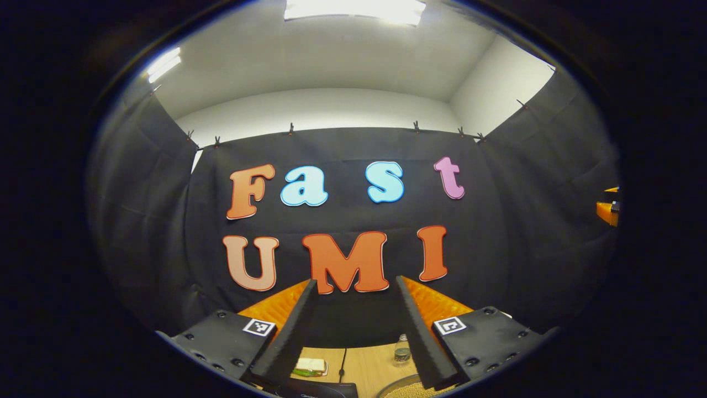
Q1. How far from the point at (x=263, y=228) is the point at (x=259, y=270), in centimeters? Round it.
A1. about 21 cm

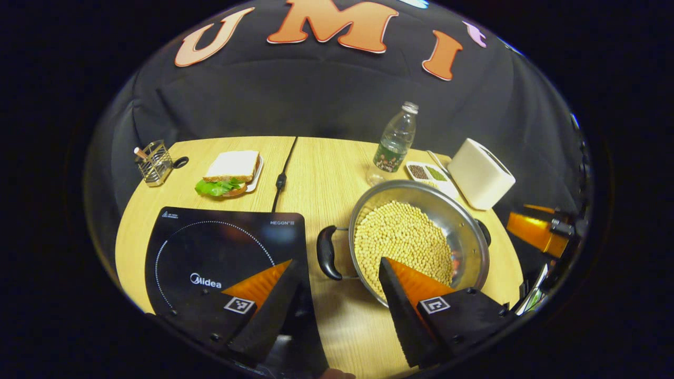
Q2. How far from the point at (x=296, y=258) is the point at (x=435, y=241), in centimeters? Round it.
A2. about 26 cm

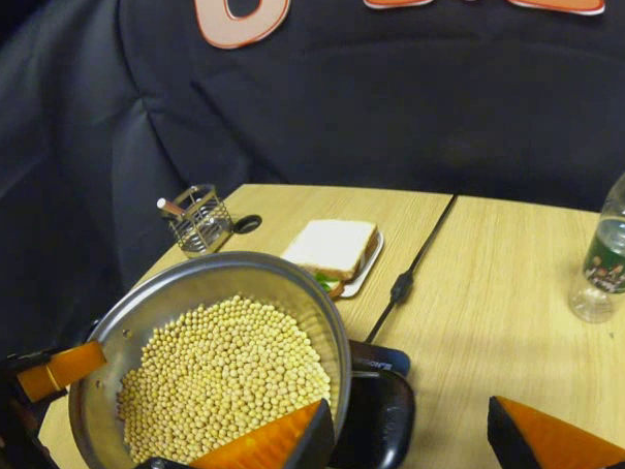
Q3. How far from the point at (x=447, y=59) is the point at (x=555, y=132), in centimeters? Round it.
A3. about 20 cm

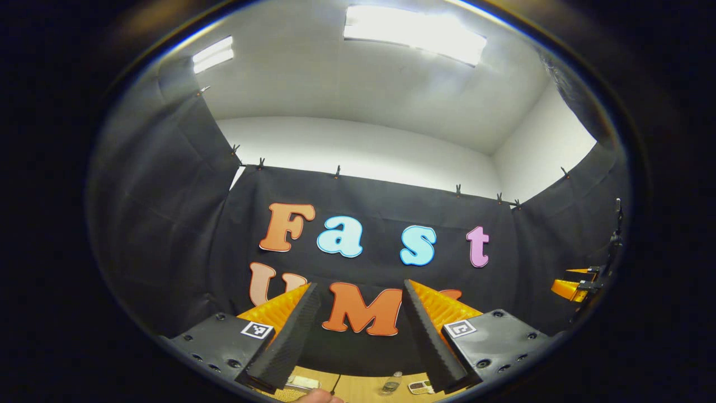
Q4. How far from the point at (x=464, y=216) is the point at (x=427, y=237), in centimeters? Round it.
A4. about 28 cm

